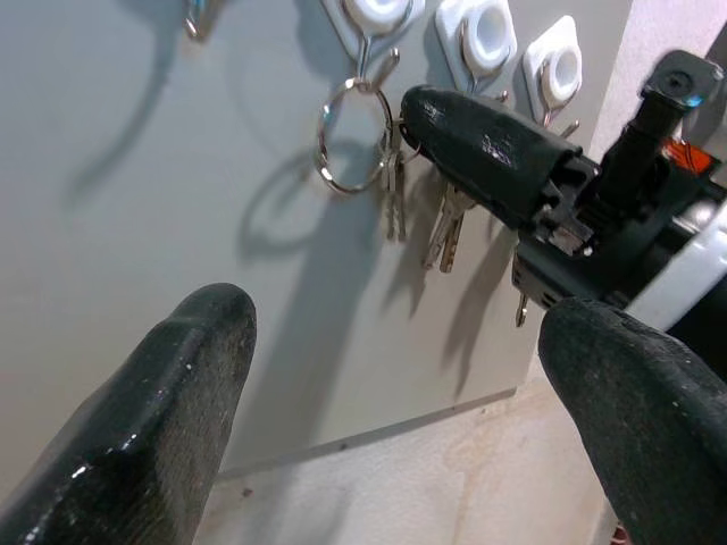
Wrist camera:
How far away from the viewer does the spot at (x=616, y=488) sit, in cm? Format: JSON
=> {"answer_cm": 7.6}
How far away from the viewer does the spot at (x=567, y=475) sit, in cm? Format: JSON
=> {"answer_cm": 44.0}
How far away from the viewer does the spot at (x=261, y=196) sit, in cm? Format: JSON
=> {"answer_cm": 16.5}
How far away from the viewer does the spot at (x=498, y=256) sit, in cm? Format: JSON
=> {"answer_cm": 26.1}
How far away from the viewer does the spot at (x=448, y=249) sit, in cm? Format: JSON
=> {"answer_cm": 22.6}
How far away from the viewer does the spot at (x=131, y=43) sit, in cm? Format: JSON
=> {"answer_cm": 12.8}
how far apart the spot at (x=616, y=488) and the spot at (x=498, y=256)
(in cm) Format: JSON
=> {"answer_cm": 19.3}
